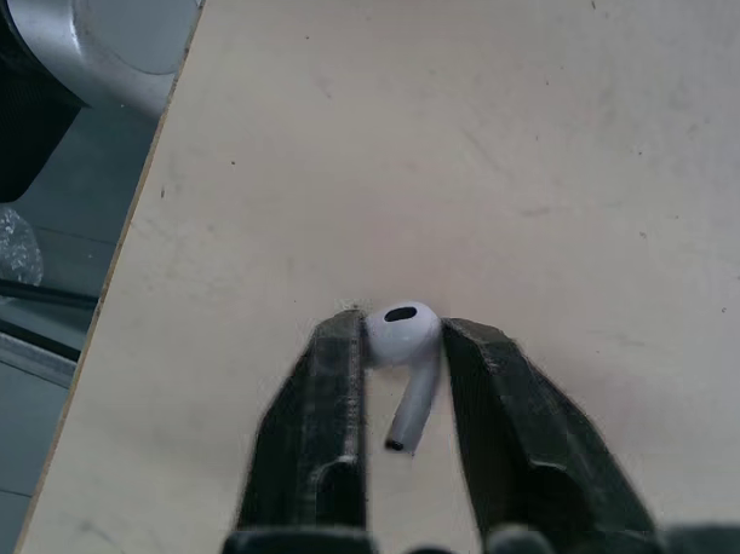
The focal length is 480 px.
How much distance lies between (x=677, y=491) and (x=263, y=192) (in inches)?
4.53

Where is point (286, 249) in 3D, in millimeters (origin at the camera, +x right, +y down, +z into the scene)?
(-19, -6, 106)

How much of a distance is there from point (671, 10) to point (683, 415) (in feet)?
0.301

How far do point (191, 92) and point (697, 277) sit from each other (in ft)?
0.402

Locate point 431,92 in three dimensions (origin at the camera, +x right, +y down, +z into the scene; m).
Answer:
(0.014, -0.041, 0.105)

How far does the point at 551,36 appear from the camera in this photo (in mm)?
105

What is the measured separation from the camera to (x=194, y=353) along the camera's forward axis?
10.6 cm

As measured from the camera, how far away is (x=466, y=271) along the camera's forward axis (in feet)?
0.341

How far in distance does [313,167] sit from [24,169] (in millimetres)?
452

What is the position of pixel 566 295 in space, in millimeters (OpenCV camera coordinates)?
(44, 4, 104)

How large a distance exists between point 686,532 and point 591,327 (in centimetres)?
6.0

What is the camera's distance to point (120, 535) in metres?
0.107

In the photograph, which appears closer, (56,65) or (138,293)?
(138,293)

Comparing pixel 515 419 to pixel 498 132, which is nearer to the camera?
pixel 515 419

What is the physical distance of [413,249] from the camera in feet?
0.343

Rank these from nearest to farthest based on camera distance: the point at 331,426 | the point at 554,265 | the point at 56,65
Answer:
the point at 331,426, the point at 554,265, the point at 56,65

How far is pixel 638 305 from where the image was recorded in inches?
4.15

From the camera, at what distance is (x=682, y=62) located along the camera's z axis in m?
0.106

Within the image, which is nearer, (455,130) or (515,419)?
(515,419)

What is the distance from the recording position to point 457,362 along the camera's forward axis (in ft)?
0.290

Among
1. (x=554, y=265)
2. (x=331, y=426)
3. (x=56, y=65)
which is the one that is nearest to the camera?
(x=331, y=426)

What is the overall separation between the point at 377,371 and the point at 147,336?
0.172ft

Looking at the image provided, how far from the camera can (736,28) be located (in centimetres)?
10.7
